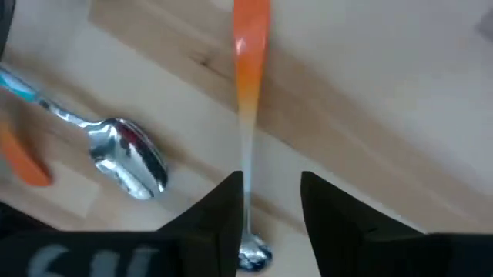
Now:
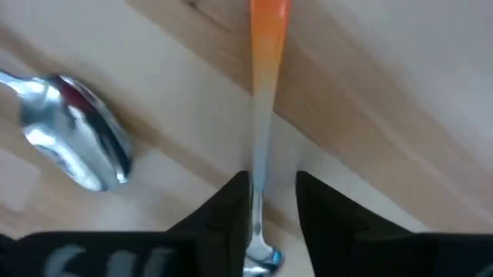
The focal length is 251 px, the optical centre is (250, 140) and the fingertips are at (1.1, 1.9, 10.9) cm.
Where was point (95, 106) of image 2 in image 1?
[141, 138]
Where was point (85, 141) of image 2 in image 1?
[136, 163]
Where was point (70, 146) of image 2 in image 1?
[126, 168]
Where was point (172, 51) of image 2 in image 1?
[193, 97]
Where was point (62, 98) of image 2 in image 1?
[118, 133]
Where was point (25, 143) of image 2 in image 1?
[92, 167]
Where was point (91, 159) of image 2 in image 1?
[141, 176]
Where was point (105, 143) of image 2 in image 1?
[150, 164]
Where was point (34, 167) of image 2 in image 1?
[97, 184]
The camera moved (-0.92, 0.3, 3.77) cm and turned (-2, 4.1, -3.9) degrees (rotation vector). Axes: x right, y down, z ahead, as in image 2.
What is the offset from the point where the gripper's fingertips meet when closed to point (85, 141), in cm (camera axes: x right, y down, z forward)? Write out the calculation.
In image 1: (136, 163)
Lens distortion: small
Corrected for the turn = (136, 163) rotated by (2, -4.1, 3.9) degrees = (113, 146)
Disparity in x = 113 − 85 = 28 px
Pixels from centre = 113 − 250 = -137 px
Depth = (focal length × move right − pixels from centre × move ahead) ÷ disparity = (251 × (-0.92) − (-137) × 3.77) ÷ 28 = (-230.92 − (-516.49)) ÷ 28 = 285.57 ÷ 28 = 10.2 cm
Right of the camera = (x − centre x) × depth ÷ focal length = (85 − 250) × 10.2 ÷ 251 = -6.7 cm
Down from the camera = (y − centre y) × depth ÷ focal length = (141 − 140) × 10.2 ÷ 251 = 0.0 cm
From the fingertips = (right, down, depth) − fingertips = (-6.7, 0.0, 10.2) − (1.1, 1.9, 10.9) = (-7.8, -1.9, -0.7) cm
If I closed now, would that point be between the fingertips? no
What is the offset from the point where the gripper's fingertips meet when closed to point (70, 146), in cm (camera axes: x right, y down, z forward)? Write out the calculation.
In image 1: (126, 168)
Lens distortion: small
Corrected for the turn = (126, 168) rotated by (2, -4.1, 3.9) degrees = (102, 151)
Disparity in x = 102 − 70 = 32 px
Pixels from centre = 102 − 250 = -148 px
Depth = (focal length × move right − pixels from centre × move ahead) ÷ disparity = (251 × (-0.92) − (-148) × 3.77) ÷ 32 = (-230.92 − (-557.96)) ÷ 32 = 327.04 ÷ 32 = 10.2 cm
Right of the camera = (x − centre x) × depth ÷ focal length = (70 − 250) × 10.2 ÷ 251 = -7.3 cm
Down from the camera = (y − centre y) × depth ÷ focal length = (146 − 140) × 10.2 ÷ 251 = 0.2 cm
From the fingertips = (right, down, depth) − fingertips = (-7.3, 0.2, 10.2) − (1.1, 1.9, 10.9) = (-8.4, -1.7, -0.7) cm
If I closed now, would that point be between the fingertips? no
